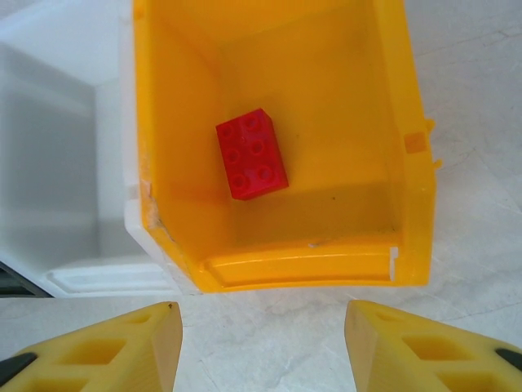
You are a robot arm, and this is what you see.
In image coordinates, the gripper lies on the following side of the white container at (66, 199): right.
The orange bin at (327, 67) is the target; the vertical direction the white container at (66, 199) needs to travel in the image is up.
Direction to move the gripper sideways, away from the orange bin at (327, 67): left.
